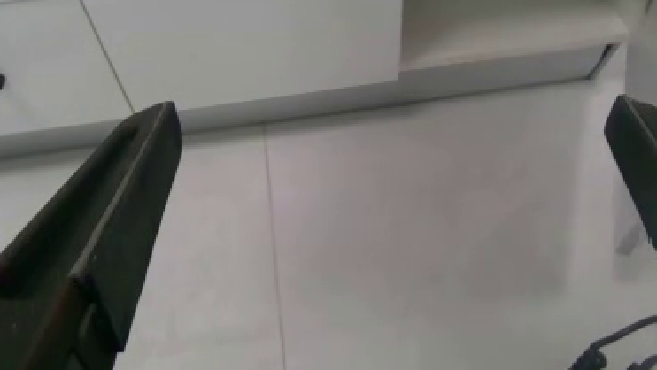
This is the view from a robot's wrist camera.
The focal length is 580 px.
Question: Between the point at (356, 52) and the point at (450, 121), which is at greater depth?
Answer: point at (450, 121)

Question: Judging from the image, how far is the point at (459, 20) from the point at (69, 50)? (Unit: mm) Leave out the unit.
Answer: 550

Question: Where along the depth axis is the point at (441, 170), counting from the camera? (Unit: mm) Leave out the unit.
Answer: 901

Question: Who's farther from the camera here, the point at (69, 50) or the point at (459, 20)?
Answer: point at (459, 20)

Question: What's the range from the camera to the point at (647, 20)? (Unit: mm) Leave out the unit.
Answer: 769

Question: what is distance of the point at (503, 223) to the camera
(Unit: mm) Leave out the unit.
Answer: 845

